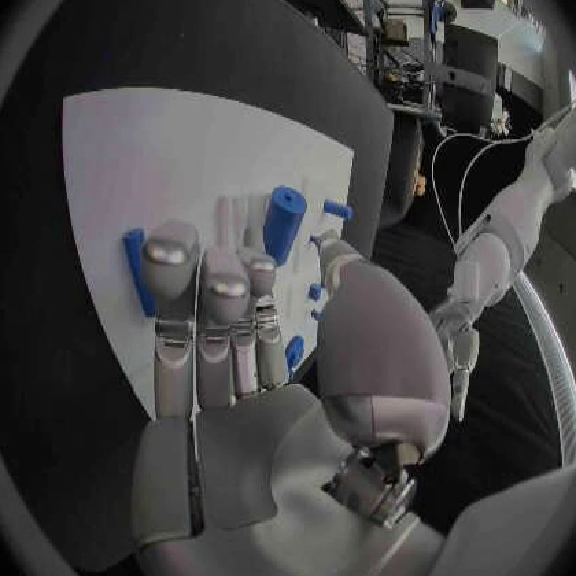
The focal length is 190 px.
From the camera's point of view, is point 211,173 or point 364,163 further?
point 364,163

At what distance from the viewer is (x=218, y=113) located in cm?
11.1

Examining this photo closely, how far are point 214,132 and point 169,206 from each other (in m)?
0.057

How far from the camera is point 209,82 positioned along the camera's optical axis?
9.5 cm

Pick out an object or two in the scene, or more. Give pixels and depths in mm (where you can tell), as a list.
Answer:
- blue cylinder (283, 221): 167 mm
- slim blue bar (137, 258)

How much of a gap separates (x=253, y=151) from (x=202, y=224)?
70mm

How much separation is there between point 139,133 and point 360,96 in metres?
0.363

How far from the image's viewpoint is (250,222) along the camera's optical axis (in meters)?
0.173

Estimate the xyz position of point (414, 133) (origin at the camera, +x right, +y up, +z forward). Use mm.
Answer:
(892, 857, 926)

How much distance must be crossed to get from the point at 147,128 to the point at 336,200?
0.923 feet

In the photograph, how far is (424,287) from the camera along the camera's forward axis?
1450 mm

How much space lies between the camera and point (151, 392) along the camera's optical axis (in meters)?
0.143

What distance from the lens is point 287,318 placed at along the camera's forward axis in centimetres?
29.1

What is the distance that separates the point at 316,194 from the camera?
0.787ft

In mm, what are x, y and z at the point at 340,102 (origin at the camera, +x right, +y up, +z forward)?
(83, 231, 222)

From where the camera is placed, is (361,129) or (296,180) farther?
(361,129)

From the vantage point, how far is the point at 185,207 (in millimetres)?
121

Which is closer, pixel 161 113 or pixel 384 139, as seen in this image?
pixel 161 113
